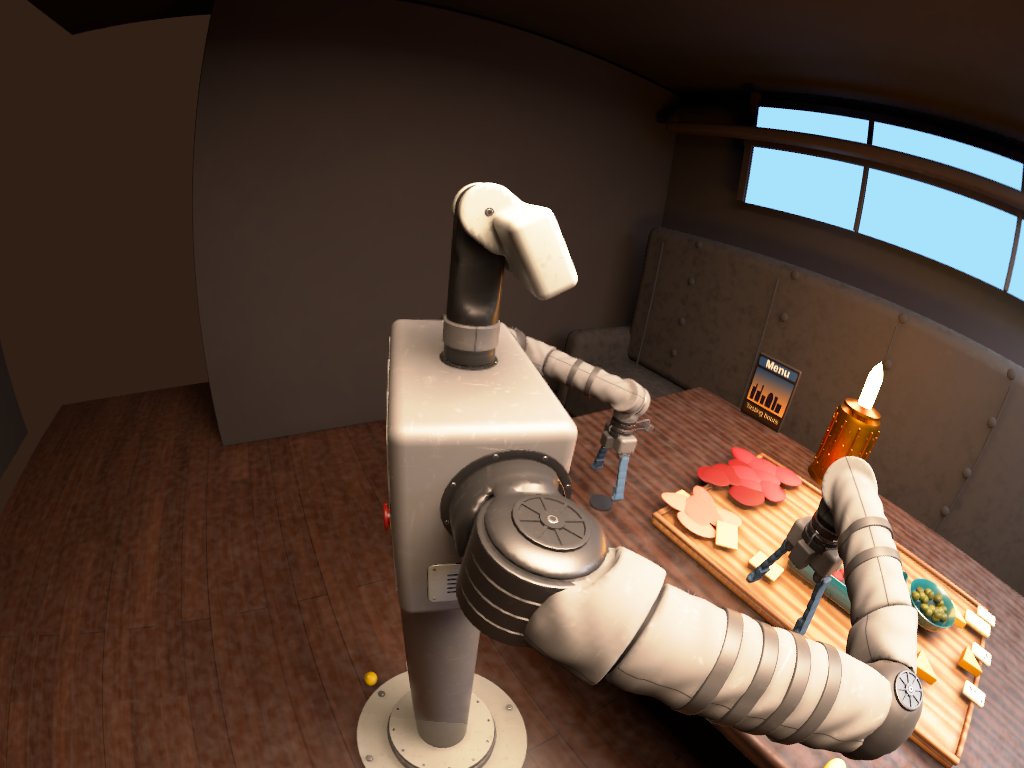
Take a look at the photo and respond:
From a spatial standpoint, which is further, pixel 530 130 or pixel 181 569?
pixel 530 130

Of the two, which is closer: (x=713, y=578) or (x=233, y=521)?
(x=713, y=578)

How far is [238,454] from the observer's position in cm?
219.7

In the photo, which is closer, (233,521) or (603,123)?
(233,521)

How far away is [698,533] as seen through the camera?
997 millimetres

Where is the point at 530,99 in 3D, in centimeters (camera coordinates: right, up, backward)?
(11.6, 178.5, -231.9)

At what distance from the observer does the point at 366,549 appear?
1778mm

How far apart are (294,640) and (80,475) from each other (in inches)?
73.42

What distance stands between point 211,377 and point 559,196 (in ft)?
8.104

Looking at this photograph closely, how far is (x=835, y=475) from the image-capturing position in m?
0.476

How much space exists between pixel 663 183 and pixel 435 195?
1.989 metres

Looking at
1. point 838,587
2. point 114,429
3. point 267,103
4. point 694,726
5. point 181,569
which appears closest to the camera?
point 838,587

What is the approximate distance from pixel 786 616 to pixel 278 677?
1.577 metres

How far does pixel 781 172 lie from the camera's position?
221.5 cm

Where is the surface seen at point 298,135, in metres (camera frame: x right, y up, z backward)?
(-1.087, 1.265, -1.772)

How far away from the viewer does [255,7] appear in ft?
4.260

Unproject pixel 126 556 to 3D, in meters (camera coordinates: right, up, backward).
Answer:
(-1.791, -0.801, -1.334)

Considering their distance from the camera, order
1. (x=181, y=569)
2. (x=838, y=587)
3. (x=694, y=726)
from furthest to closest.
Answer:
(x=181, y=569) → (x=694, y=726) → (x=838, y=587)

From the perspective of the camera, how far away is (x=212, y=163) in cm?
159.3

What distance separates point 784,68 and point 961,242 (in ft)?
4.800

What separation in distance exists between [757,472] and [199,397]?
345.9 centimetres

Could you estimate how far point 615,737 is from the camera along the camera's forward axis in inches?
43.20

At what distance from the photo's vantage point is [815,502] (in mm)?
1167
